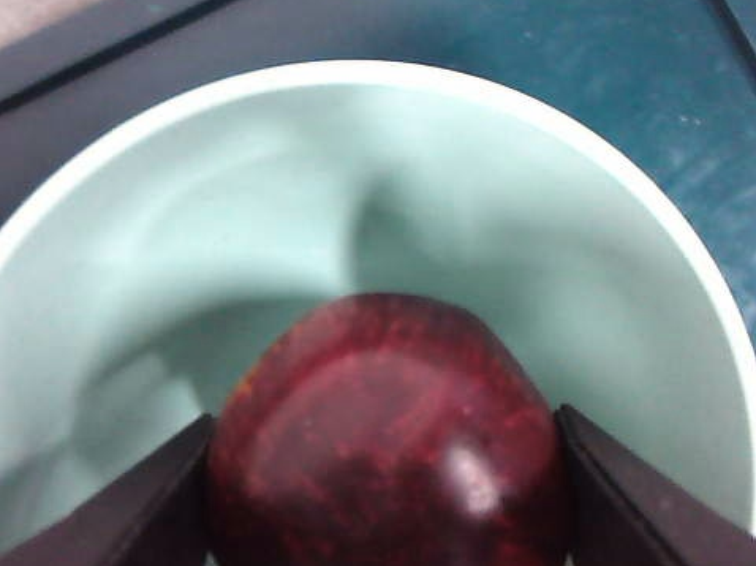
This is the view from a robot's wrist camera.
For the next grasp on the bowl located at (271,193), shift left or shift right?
Left.
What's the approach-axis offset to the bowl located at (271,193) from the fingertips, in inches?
~1.0 in.
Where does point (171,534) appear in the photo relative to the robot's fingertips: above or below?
Below.
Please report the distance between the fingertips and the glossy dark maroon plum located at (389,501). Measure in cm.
~3.5 cm.
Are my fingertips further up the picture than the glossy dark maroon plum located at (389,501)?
Yes.
